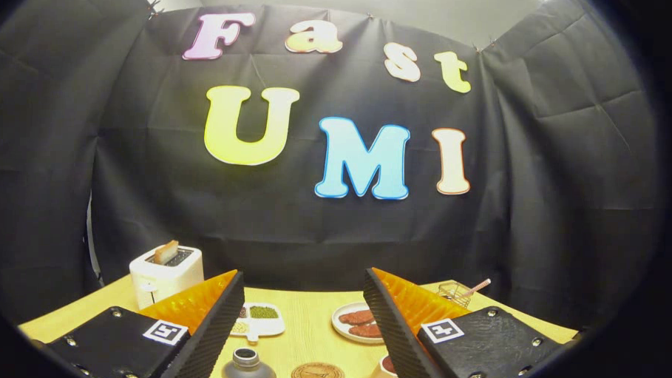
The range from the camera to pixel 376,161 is 0.82 metres.
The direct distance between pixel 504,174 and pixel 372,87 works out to 0.75 metres.
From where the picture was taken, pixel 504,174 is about 0.92 metres away.
